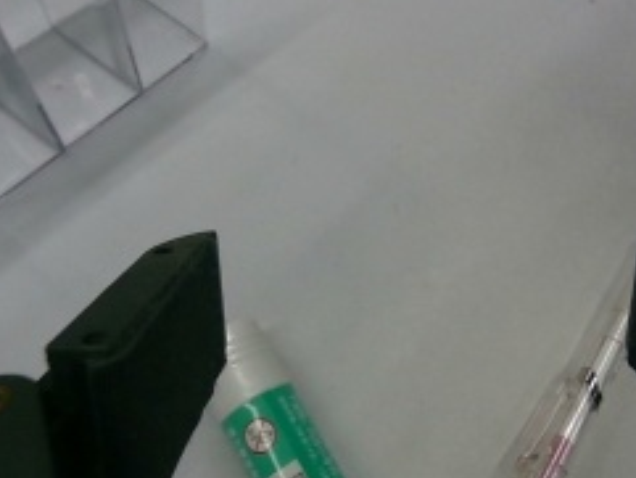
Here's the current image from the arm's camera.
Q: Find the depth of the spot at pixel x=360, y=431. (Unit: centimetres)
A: The camera sees the spot at pixel x=360, y=431 at a depth of 20 cm.
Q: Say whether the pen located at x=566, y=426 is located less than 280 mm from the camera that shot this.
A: yes
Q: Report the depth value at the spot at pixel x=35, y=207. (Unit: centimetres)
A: The distance between the lens and the spot at pixel x=35, y=207 is 23 cm.
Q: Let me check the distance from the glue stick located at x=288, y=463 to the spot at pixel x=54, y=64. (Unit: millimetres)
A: The 3D distance between the glue stick located at x=288, y=463 and the spot at pixel x=54, y=64 comes to 156 mm.
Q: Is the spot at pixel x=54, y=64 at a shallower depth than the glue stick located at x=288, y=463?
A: no
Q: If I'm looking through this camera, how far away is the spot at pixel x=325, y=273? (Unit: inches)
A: The estimated depth of the spot at pixel x=325, y=273 from the camera is 9 in.
